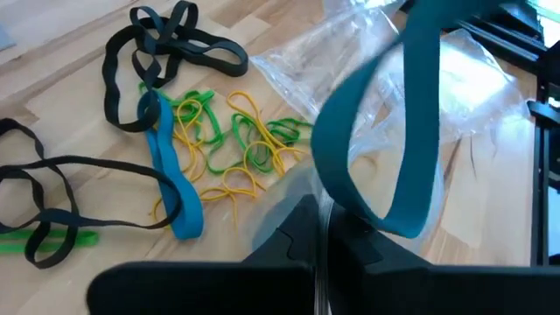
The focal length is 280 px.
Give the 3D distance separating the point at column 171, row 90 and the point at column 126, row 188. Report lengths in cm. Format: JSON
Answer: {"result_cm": 13.0}
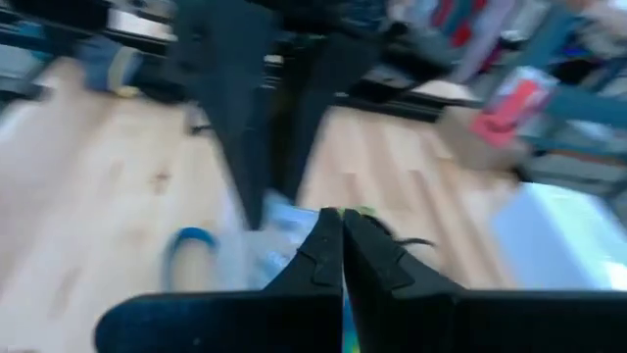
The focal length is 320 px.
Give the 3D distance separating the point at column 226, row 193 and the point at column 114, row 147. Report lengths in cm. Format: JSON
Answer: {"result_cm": 14.1}
